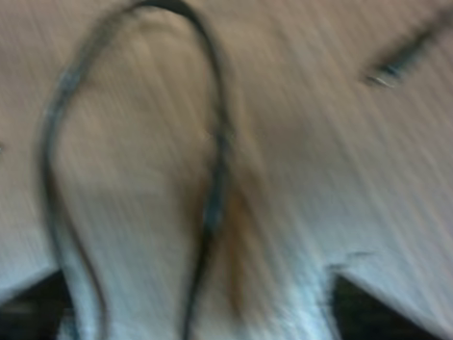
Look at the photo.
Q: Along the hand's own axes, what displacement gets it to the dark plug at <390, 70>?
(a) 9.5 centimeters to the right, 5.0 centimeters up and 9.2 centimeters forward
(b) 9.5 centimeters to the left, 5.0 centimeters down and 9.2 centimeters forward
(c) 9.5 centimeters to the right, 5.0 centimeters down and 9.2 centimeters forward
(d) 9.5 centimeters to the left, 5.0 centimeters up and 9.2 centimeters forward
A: a
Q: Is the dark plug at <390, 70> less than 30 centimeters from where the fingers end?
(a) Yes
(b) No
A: a
